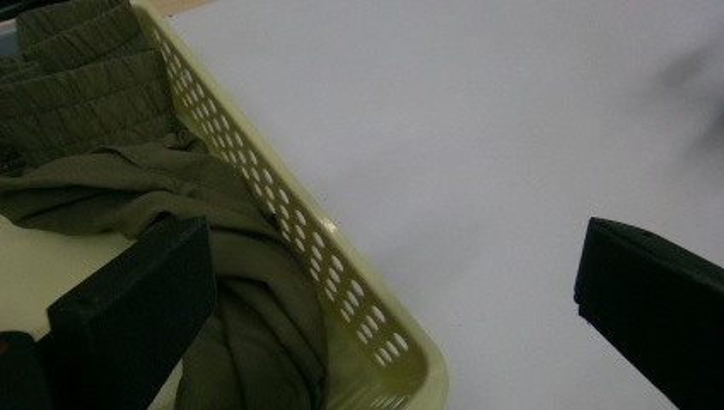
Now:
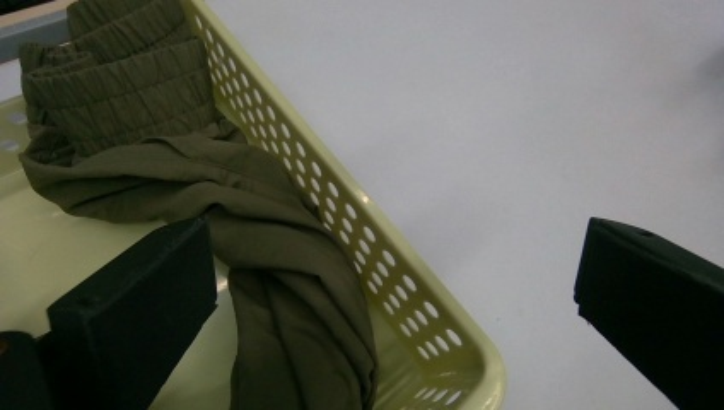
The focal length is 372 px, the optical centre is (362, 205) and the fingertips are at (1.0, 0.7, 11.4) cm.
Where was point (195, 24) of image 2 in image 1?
[153, 36]
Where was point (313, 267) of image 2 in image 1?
[260, 273]
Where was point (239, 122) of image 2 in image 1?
[202, 133]
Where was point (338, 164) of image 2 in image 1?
[287, 171]
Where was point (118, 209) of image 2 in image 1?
[71, 220]
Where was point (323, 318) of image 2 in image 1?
[271, 325]
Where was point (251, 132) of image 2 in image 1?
[213, 142]
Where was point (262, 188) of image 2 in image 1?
[216, 197]
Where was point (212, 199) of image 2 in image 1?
[162, 207]
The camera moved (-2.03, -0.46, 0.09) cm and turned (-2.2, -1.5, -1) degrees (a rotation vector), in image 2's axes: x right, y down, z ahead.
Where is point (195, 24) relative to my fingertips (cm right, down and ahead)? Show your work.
Match in image 1: (153, 36)
Lens distortion: small
Corrected for the turn = (153, 36) rotated by (2.2, 1.5, 1) degrees = (165, 17)
Shift in x = 165 - 195 = -30 px
Pixels from centre = 165 - 362 = -197 px
Depth = (focal length · move right - pixels from centre · move ahead) / shift = (372 · (-2.03) - (-197) · 0.09) / (-30) = (-755.16 - (-17.73)) / (-30) = -737.43 / (-30) = 24.6 cm
Right of the camera = (x - centre x) · depth / focal length = (195 - 362) · 24.6 / 372 = -11.0 cm
Down from the camera = (y - centre y) · depth / focal length = (24 - 205) · 24.6 / 372 = -12.0 cm
From the fingertips = (right, down, depth) - fingertips = (-11.0, -12.0, 24.6) - (1.0, 0.7, 11.4) = (-12.0, -12.7, 13.2) cm
Is that point where the fingertips would close? no
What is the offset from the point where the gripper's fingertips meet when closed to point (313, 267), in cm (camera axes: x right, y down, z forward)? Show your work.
Match in image 1: (260, 273)
Lens distortion: small
Corrected for the turn = (260, 273) rotated by (2.2, 1.5, 1) degrees = (270, 256)
Shift in x = 270 - 313 = -43 px
Pixels from centre = 270 - 362 = -92 px
Depth = (focal length · move right - pixels from centre · move ahead) / shift = (372 · (-2.03) - (-92) · 0.09) / (-43) = (-755.16 - (-8.28)) / (-43) = -746.88 / (-43) = 17.4 cm
Right of the camera = (x - centre x) · depth / focal length = (313 - 362) · 17.4 / 372 = -2.3 cm
Down from the camera = (y - centre y) · depth / focal length = (267 - 205) · 17.4 / 372 = 2.9 cm
From the fingertips = (right, down, depth) - fingertips = (-2.3, 2.9, 17.4) - (1.0, 0.7, 11.4) = (-3.3, 2.2, 6.0) cm
Is that point where the fingertips would close? no
